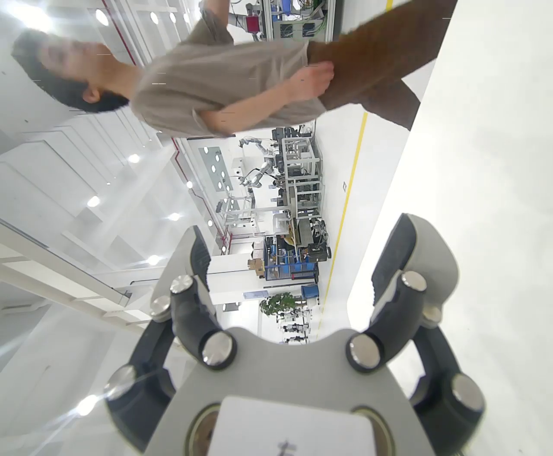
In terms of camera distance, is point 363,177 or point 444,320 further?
point 363,177

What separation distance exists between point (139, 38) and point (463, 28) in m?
6.156

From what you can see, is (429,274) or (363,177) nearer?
(429,274)

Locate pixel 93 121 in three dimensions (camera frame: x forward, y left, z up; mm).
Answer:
(3335, 3466, 1595)

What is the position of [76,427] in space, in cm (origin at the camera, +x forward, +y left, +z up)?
(315.0, 365.9, -362.4)

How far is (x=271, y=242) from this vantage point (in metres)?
5.520

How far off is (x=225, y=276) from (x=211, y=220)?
6.055 feet

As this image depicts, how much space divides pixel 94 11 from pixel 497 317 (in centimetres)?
628.5

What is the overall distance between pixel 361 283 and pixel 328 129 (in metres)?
3.186

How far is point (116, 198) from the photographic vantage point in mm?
4272

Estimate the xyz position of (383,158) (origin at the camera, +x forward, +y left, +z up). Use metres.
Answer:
(1.715, -0.809, 0.494)

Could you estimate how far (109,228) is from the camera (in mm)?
4088

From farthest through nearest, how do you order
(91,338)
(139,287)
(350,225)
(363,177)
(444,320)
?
(139,287)
(91,338)
(350,225)
(363,177)
(444,320)

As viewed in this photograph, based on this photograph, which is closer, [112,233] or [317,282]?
[112,233]

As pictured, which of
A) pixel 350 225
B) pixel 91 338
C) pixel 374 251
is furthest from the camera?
pixel 91 338

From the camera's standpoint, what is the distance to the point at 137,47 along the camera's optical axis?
4040mm

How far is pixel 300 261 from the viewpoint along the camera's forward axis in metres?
5.095

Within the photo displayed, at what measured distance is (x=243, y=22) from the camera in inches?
97.32

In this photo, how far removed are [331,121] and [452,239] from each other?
3190 mm

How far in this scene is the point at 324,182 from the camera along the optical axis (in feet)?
13.098

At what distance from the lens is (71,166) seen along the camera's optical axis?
10.571 feet

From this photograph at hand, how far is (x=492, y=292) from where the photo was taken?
0.213 metres

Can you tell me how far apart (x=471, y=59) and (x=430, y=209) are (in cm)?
18.3
